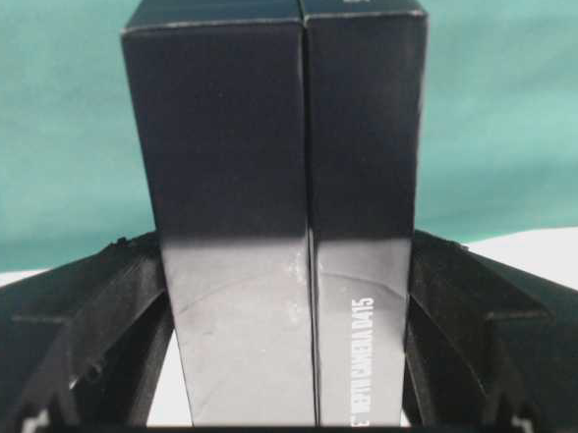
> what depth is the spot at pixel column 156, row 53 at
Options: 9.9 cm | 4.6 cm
9.9 cm
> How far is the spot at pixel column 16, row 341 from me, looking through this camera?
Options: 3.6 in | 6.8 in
3.6 in
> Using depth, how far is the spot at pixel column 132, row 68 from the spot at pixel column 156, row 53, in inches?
0.2 in
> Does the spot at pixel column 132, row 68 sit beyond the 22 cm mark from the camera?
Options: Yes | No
No
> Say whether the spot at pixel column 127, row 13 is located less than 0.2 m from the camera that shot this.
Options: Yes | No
No
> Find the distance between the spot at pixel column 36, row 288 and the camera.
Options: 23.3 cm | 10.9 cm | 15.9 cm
10.9 cm
